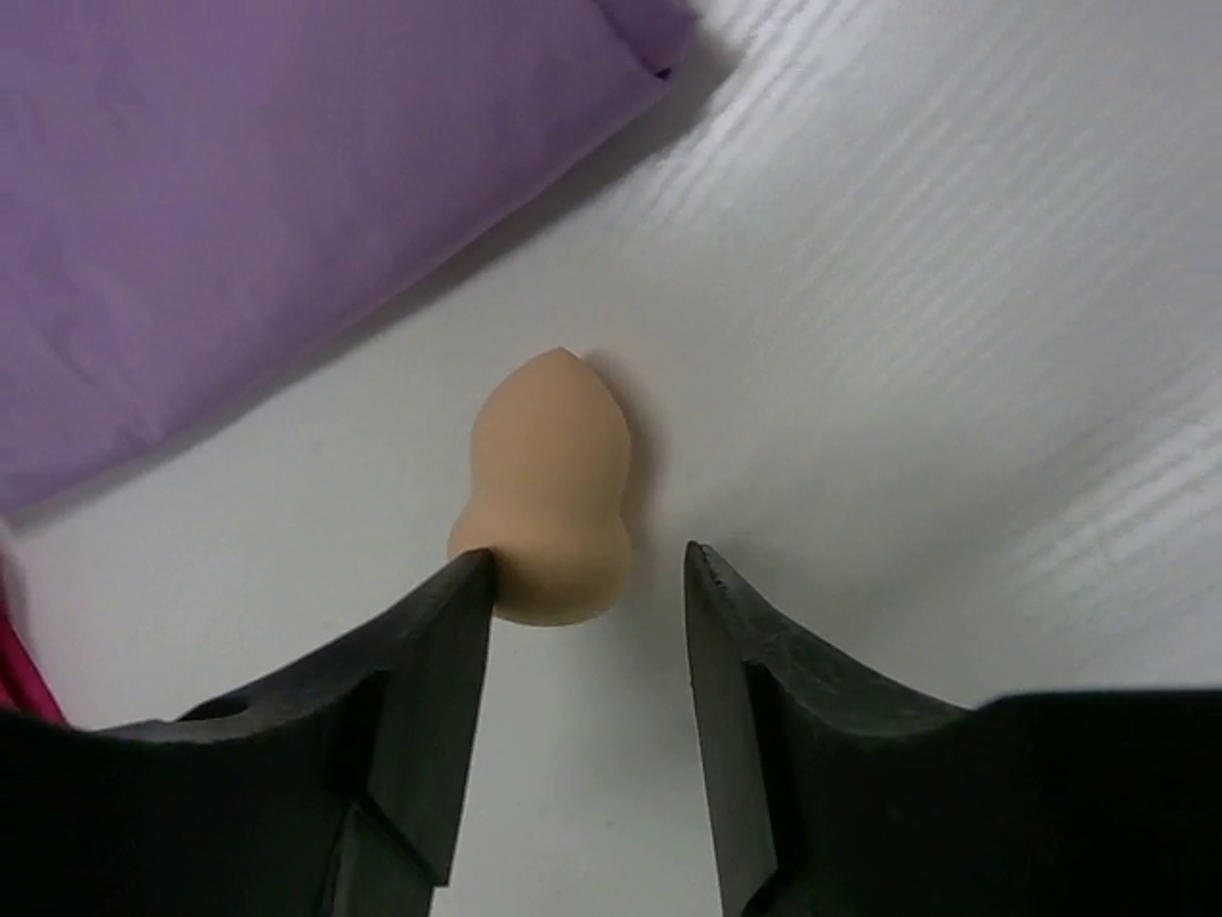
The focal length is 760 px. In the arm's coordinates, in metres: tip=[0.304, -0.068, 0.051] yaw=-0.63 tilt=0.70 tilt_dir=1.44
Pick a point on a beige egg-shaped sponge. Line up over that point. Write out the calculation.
Beige egg-shaped sponge: pixel (545, 488)
Spot straight below the gripper: (588, 561)
Gap right in the image ≈ -0.008 m
Gap up in the image ≈ 0.014 m
Image right, in the arm's axes = (cos(yaw), sin(yaw)) = (cos(-0.63), sin(-0.63)) = (0.808, -0.589)
Image up, in the arm's axes = (-sin(yaw), cos(yaw)) = (0.589, 0.808)
Move = gap right × image right + gap up × image up = -0.008 × (0.808, -0.589) + 0.014 × (0.589, 0.808) = (0.002, 0.016) m
New position = tip + move = (0.304, -0.068) + (0.002, 0.016) = (0.306, -0.052) m
Length of the move = √(0.002² + 0.016²) = 0.016 m
Already lined up (within 0.02 m)? 0.016 < 0.02, so yes
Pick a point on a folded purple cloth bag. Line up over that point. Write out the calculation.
Folded purple cloth bag: pixel (287, 191)
Spot straight below the gripper: (588, 561)
Gap right in the image ≈ -0.066 m
Gap up in the image ≈ 0.072 m
Image right, in the arm's axes = (cos(yaw), sin(yaw)) = (cos(-0.63), sin(-0.63)) = (0.808, -0.589)
Image up, in the arm's axes = (-sin(yaw), cos(yaw)) = (0.589, 0.808)
Move = gap right × image right + gap up × image up = -0.066 × (0.808, -0.589) + 0.072 × (0.589, 0.808) = (-0.011, 0.097) m
New position = tip + move = (0.304, -0.068) + (-0.011, 0.097) = (0.293, 0.029) m
Length of the move = √((-0.011)² + 0.097²) = 0.098 m
Already lined up (within 0.02 m)? 0.098 ≥ 0.02, so no
